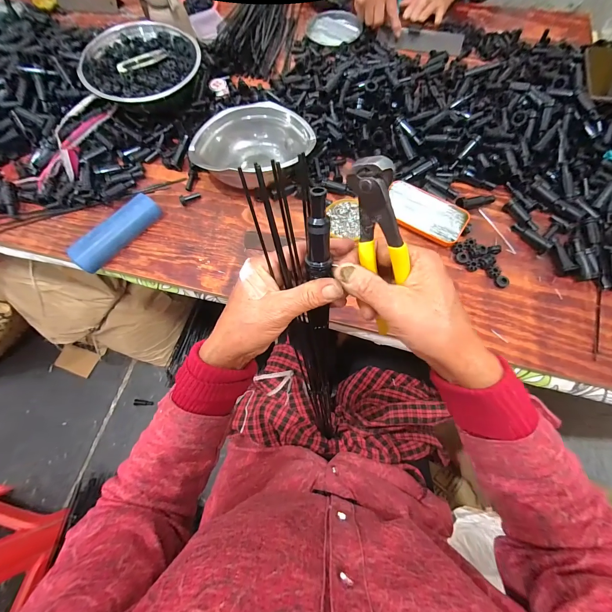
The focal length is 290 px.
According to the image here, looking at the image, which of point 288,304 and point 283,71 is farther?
point 283,71

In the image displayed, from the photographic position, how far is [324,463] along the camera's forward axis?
1.357 feet

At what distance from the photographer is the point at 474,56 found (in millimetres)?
669

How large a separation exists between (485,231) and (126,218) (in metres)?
0.62

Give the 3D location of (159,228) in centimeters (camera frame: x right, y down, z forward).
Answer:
(-26.6, -14.1, 53.0)

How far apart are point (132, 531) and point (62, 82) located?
32.24 inches

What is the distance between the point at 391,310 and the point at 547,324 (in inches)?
14.89

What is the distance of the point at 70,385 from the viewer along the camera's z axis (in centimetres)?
124.1

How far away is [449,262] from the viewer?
486mm

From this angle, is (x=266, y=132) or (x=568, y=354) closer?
(x=568, y=354)

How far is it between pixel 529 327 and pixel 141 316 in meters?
1.04

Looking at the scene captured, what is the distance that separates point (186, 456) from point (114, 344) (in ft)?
3.13

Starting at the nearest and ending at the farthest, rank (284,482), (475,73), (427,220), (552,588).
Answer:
(552,588), (284,482), (427,220), (475,73)

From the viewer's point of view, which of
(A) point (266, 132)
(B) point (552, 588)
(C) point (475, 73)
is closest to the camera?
(B) point (552, 588)

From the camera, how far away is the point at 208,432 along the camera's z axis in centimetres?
29.0

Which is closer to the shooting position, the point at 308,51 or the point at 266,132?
the point at 266,132

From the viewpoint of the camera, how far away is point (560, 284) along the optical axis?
46.5 cm

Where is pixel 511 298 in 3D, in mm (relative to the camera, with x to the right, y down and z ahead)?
(322, -12, 458)

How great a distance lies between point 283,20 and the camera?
0.75 m

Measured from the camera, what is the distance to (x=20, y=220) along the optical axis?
0.55 m

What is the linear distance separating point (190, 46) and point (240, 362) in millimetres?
690

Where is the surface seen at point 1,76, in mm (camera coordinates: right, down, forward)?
(-628, -474, 601)

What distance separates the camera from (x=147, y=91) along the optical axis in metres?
0.57
